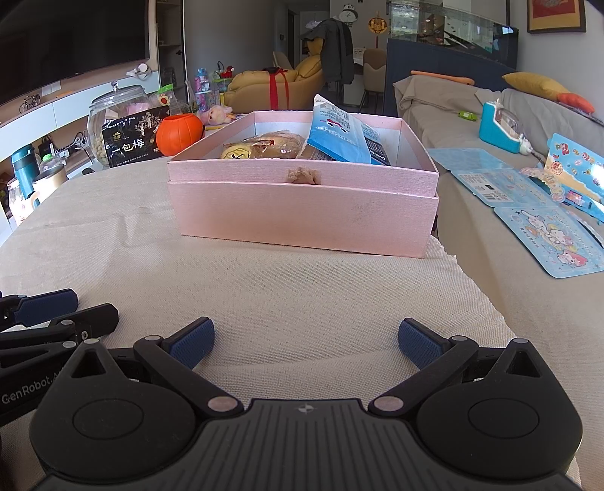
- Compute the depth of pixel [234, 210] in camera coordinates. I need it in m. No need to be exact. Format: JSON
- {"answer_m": 0.20}
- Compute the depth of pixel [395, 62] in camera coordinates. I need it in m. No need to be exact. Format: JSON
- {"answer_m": 1.49}
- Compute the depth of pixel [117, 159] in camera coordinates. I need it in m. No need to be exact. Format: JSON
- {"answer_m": 0.70}
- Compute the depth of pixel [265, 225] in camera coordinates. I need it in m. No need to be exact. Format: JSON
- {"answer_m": 0.20}
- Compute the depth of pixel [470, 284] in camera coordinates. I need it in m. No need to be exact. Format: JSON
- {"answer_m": 0.17}
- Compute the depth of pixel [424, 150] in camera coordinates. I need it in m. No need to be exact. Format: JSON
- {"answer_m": 0.20}
